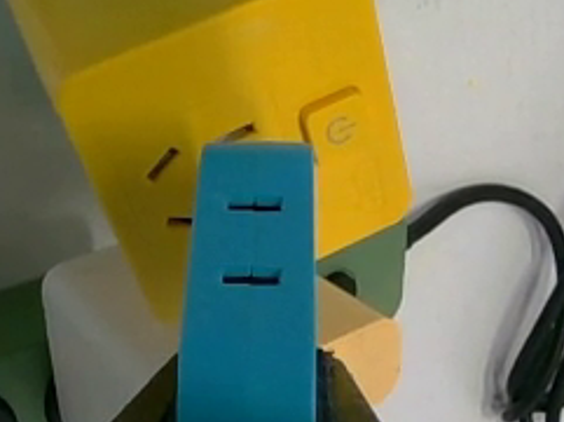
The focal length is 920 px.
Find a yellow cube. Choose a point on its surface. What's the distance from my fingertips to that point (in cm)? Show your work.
Where the fingertips would meet: at (257, 372), depth ≈ 14.9 cm
Yellow cube: at (211, 22), depth ≈ 15.3 cm
Ahead = object depth - fingertip depth = 15.3 - 14.9 = 0.4 cm
Right of the fingertips ≈ -0.8 cm
Down from the fingertips ≈ -5.7 cm
Total distance = √(ahead² + right² + down²) = √(0.4² + (-0.8)² + (-5.7)²) = 5.8 cm
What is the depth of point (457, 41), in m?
0.32
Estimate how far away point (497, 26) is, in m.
0.33
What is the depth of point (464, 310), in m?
0.39
